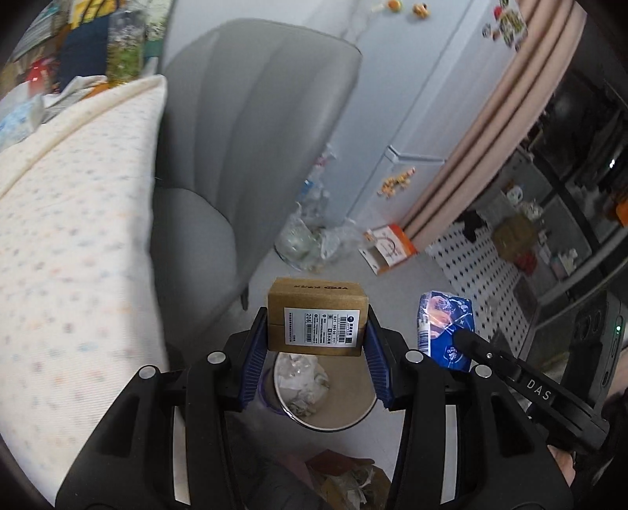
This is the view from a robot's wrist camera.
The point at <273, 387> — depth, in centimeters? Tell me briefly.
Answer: From where the picture was taken, the point at <273, 387> is about 40.9 centimeters away.
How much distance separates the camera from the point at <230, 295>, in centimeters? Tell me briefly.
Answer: Seen from the camera, the point at <230, 295> lies at a depth of 47.0 centimeters.
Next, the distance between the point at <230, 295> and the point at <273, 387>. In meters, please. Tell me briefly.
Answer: The real-world distance between the point at <230, 295> and the point at <273, 387> is approximately 0.206 meters.
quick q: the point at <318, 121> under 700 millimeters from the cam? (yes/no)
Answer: yes
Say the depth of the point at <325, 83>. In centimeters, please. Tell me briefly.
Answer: From where the picture was taken, the point at <325, 83> is about 29.5 centimeters away.
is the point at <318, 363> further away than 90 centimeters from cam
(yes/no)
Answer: no
